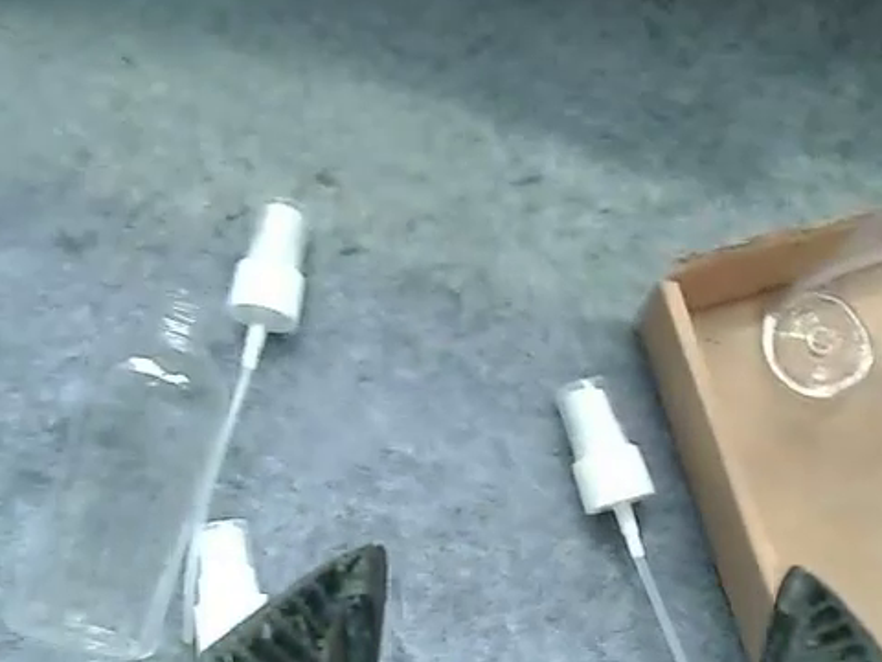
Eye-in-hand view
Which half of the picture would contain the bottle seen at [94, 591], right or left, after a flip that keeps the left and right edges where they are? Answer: left
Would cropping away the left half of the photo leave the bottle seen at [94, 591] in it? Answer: no
